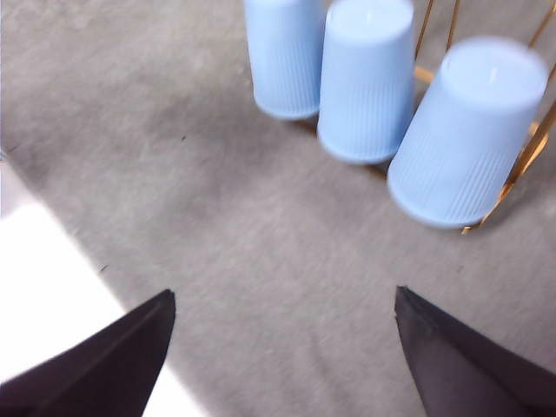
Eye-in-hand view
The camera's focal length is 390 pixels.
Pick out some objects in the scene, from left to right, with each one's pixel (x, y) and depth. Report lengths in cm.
light blue plastic cup: [285, 37]; 29.4 cm
light blue plastic cup: [367, 89]; 26.8 cm
light blue plastic cup: [453, 161]; 23.8 cm

